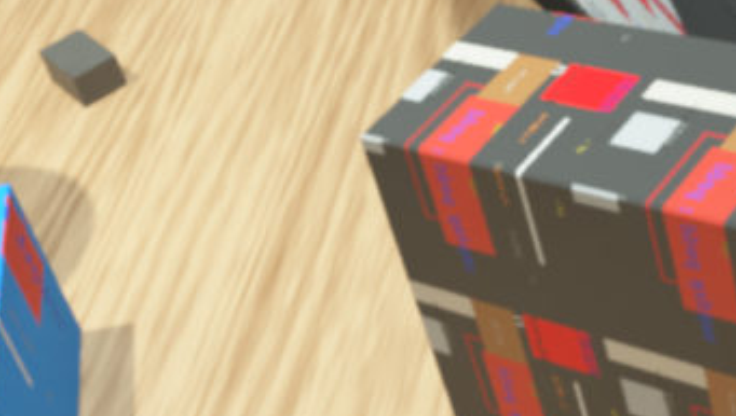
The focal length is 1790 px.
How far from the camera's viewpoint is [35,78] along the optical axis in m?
0.895

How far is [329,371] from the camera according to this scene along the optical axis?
26.04 inches

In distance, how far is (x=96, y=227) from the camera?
30.59 inches

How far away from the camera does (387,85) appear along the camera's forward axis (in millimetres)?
804

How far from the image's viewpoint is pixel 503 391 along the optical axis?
0.463 metres

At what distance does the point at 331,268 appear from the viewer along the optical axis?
0.710 meters

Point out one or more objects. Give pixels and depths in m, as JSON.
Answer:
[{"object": "block", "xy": [83, 67], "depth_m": 0.853}]

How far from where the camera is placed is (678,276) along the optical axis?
0.389 meters

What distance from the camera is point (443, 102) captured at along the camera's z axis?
1.417 feet
